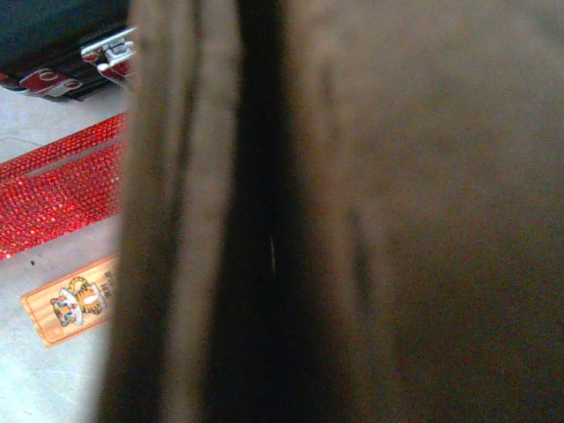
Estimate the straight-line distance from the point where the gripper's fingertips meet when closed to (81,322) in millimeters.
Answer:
121

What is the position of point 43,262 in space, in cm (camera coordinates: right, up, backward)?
(-12.1, -2.6, -17.8)

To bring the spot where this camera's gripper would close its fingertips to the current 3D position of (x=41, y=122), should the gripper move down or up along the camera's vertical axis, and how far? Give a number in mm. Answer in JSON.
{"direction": "up", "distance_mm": 80}

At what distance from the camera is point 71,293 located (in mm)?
164

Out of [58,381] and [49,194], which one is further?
[58,381]

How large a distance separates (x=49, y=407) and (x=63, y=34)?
0.619ft

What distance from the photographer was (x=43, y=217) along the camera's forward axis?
13.8 cm

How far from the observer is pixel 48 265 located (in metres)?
0.178

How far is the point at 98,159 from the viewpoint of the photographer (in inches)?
5.18

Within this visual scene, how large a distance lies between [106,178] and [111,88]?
0.059m

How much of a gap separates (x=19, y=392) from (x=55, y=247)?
8.5 cm

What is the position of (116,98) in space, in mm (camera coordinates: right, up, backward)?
(-78, 56, -167)

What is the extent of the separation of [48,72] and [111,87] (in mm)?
44

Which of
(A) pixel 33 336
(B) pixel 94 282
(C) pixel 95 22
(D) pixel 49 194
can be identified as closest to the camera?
(C) pixel 95 22

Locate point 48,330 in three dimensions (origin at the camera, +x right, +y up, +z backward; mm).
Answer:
(-111, -57, -166)

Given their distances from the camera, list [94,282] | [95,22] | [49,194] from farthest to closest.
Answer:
[94,282], [49,194], [95,22]

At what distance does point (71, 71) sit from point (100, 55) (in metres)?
0.018

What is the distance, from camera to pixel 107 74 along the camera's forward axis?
0.423 feet

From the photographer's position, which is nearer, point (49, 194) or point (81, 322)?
point (49, 194)

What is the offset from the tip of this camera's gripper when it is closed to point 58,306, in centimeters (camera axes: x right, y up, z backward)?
(-10.6, -1.0, -7.2)

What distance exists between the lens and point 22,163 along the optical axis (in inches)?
5.36

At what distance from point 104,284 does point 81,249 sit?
2.7 centimetres

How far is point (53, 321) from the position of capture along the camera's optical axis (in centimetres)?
16.6

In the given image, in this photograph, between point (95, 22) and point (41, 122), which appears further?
point (41, 122)

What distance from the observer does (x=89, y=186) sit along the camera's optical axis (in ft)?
0.442

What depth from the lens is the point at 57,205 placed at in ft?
0.448
